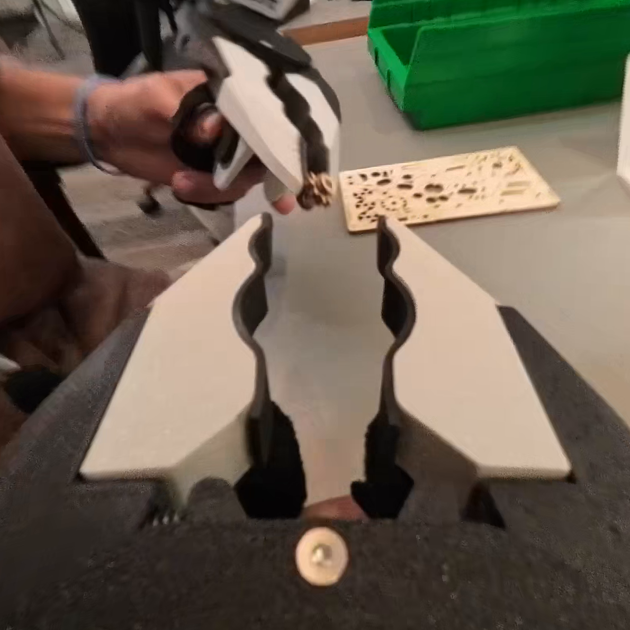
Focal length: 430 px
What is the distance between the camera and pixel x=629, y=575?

Depth: 5.4 centimeters.

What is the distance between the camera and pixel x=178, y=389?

Depth: 7.8 centimeters.

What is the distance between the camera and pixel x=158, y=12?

Depth: 90.7 centimeters.

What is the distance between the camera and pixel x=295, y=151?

Depth: 17.3 centimeters.

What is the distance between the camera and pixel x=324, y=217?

Depth: 35.2 centimeters.

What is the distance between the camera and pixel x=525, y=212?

Depth: 32.2 centimeters.

